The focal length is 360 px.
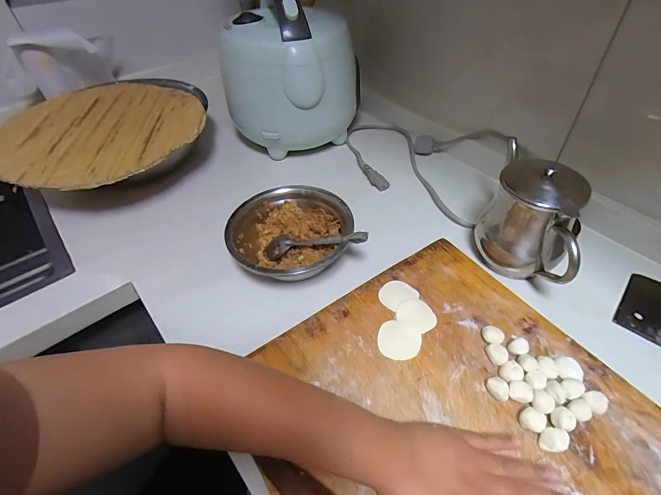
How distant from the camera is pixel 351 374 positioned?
400 mm

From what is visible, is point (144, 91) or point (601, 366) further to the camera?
point (144, 91)

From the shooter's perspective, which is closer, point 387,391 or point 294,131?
point 387,391

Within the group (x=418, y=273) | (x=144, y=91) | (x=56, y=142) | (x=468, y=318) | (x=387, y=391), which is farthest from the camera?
(x=144, y=91)

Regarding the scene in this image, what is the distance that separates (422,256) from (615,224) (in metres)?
0.311

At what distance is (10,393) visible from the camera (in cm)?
22.7

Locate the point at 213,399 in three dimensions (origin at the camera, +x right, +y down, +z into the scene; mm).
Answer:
(-92, 121, 299)

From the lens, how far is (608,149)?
531 mm

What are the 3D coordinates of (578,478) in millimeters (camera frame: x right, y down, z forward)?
(227, 211, 321)

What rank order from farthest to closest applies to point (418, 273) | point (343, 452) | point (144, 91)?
point (144, 91) → point (418, 273) → point (343, 452)

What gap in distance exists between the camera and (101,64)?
0.786m

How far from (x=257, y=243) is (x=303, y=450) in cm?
32.6

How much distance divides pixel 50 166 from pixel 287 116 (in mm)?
363

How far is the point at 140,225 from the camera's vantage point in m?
0.634

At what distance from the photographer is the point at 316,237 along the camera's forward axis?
0.524m

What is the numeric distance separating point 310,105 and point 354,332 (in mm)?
414

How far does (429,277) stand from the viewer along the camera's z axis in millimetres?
483

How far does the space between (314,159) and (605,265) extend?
542 mm

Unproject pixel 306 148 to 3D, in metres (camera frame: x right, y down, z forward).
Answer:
(-0.046, -0.200, 0.725)

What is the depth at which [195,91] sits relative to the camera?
2.444ft

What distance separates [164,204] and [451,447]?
23.06 inches

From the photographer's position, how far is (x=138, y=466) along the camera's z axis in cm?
63.0

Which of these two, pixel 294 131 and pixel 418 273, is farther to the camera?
pixel 294 131
